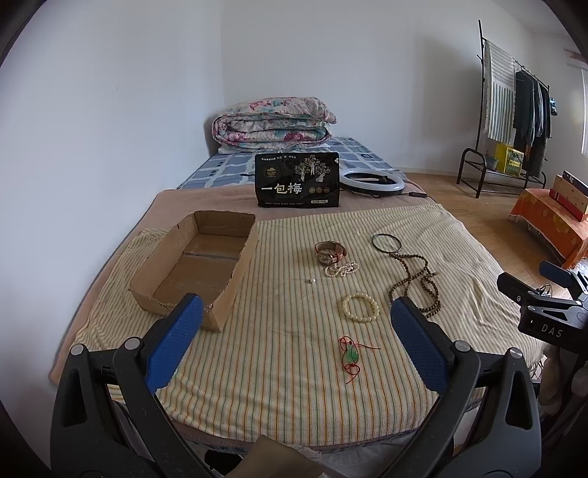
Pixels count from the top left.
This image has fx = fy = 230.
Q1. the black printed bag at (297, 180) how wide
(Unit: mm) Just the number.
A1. 153

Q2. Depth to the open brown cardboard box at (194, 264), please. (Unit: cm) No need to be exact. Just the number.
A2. 43

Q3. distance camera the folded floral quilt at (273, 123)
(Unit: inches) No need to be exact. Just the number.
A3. 48

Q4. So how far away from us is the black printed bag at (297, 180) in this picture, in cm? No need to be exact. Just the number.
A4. 61

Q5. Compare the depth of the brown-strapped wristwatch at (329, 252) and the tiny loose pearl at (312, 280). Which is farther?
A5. brown-strapped wristwatch

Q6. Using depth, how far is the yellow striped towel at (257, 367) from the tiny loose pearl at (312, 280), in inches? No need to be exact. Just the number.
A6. 7

